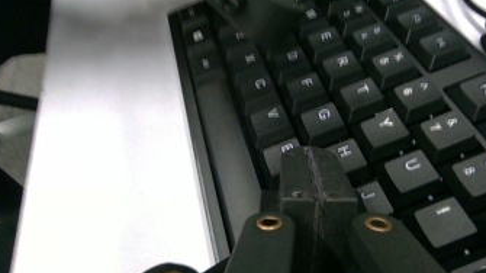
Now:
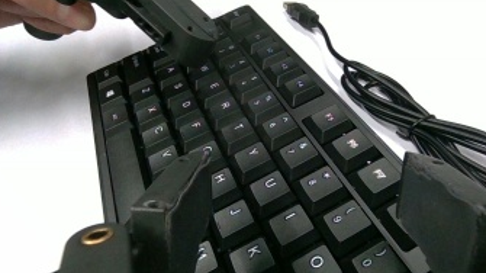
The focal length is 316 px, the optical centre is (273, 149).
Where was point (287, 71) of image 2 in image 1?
[421, 25]
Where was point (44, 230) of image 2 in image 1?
[129, 183]
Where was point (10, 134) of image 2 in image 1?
[87, 73]
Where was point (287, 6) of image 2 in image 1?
out of view
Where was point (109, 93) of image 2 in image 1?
[196, 34]
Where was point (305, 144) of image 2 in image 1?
[454, 120]
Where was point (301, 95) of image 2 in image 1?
[441, 56]
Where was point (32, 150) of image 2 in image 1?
[110, 93]
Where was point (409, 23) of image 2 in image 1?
out of view
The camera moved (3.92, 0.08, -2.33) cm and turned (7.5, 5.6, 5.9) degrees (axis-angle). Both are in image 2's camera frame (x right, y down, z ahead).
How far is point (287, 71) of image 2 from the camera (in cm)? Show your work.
Match in image 1: (421, 25)
Lens distortion: small
Without the rotation = (421, 25) rotated by (-7.5, -5.6, -5.9) degrees = (369, 63)
Disparity in x = 369 - 287 = 82 px
Pixels from centre = 369 - 273 = 96 px
Depth = (focal length * move right - pixels from centre * move ahead) / disparity = (316 * 3.92 - 96 * (-2.33)) / 82 = (1238.72 - (-223.68)) / 82 = 1462.4 / 82 = 17.8 cm
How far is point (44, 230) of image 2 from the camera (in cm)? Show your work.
Match in image 1: (129, 183)
Lens distortion: small
Without the rotation = (129, 183) rotated by (-7.5, -5.6, -5.9) degrees = (92, 246)
Disparity in x = 92 - 44 = 48 px
Pixels from centre = 92 - 273 = -181 px
Depth = (focal length * move right - pixels from centre * move ahead) / disparity = (316 * 3.92 - (-181) * (-2.33)) / 48 = (1238.72 - 421.73) / 48 = 816.99 / 48 = 17.0 cm
